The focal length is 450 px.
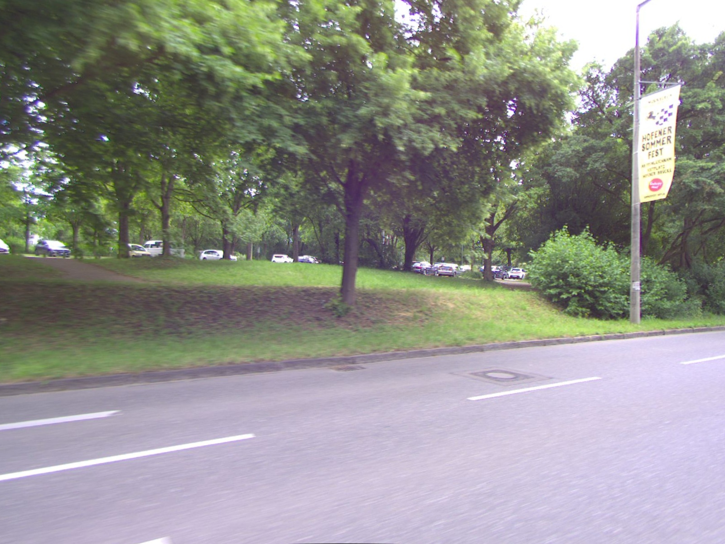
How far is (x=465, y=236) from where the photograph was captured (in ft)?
50.0

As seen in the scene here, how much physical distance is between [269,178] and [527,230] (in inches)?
945

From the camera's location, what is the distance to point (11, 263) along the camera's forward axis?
52.3 ft

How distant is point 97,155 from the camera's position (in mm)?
10194

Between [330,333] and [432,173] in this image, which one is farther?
[432,173]

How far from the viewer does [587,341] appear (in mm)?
11923

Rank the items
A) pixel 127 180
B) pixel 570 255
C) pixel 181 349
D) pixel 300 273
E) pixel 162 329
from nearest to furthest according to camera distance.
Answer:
pixel 181 349, pixel 162 329, pixel 127 180, pixel 570 255, pixel 300 273

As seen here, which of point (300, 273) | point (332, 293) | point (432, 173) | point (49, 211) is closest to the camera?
point (432, 173)

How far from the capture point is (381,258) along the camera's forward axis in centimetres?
3171

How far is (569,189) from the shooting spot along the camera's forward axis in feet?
95.1

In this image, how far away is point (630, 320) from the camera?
15791 mm

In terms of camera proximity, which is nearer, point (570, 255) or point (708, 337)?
point (708, 337)

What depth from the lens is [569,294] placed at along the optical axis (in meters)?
19.3

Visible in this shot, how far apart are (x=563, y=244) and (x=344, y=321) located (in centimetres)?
1098

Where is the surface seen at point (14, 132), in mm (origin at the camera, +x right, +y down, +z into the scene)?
(-6196, -2385, 7747)

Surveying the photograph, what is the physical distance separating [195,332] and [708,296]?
25762 millimetres

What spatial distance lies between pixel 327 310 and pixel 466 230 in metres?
6.37

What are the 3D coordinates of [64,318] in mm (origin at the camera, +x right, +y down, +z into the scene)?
(-6323, 938, 9227)

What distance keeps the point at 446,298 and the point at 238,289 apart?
7.17 meters

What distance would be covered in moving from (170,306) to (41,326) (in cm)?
275

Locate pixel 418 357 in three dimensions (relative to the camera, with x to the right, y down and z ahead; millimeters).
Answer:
(1093, 1610, 8800)

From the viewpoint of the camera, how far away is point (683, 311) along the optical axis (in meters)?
21.1
